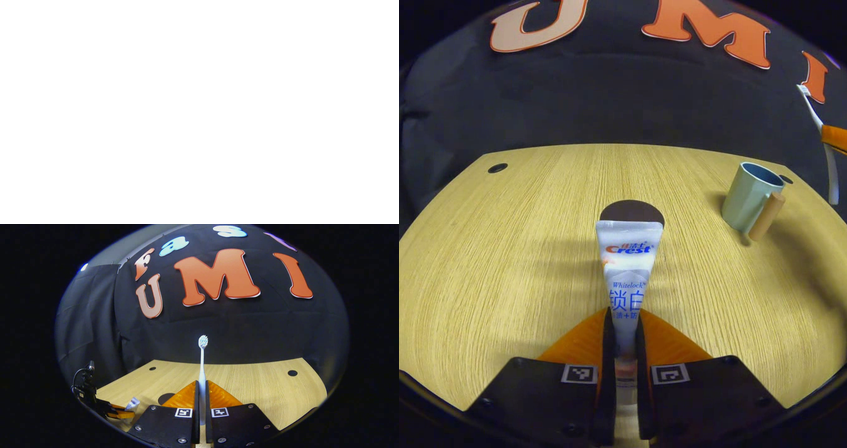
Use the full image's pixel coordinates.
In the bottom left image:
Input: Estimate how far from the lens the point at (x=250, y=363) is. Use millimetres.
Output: 488 mm
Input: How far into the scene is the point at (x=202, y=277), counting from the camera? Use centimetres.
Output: 38.2 cm
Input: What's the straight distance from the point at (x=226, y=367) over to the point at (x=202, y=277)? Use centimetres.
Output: 53.9 cm
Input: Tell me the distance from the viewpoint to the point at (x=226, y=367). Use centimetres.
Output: 52.7 cm
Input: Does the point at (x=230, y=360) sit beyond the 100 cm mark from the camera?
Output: no
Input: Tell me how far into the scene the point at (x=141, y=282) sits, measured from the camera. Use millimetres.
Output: 542 mm
